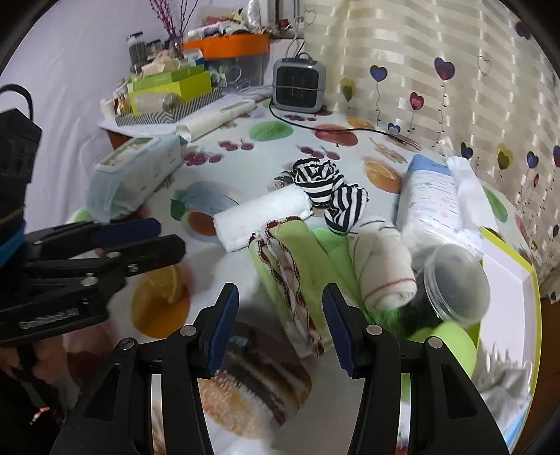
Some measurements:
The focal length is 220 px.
Measured point to point, the surface at (410,142) and the surface at (211,125) are 42.7 cm apart.
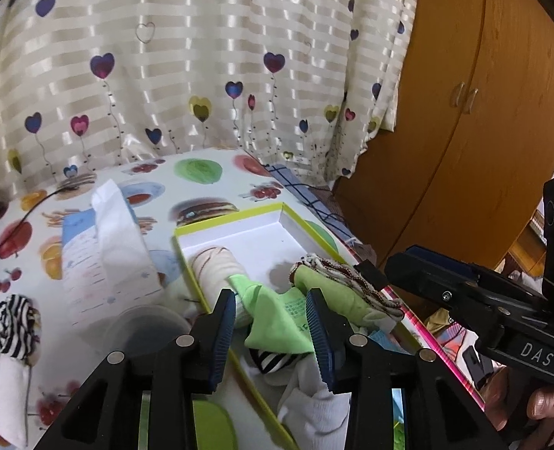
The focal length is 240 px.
Measured point to point, the surface at (334,329) and the surface at (176,214) are 29.1 cm apart.
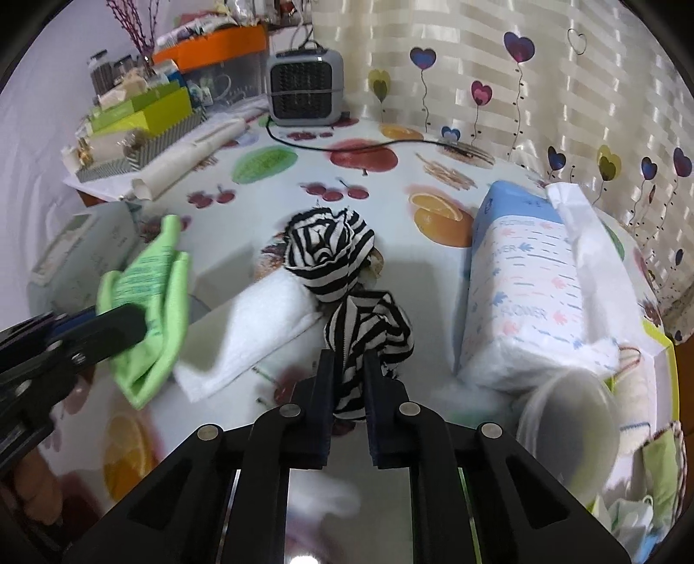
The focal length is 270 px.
Measured point to point, the surface at (151,296) and the surface at (532,227) are 20.4 cm apart.
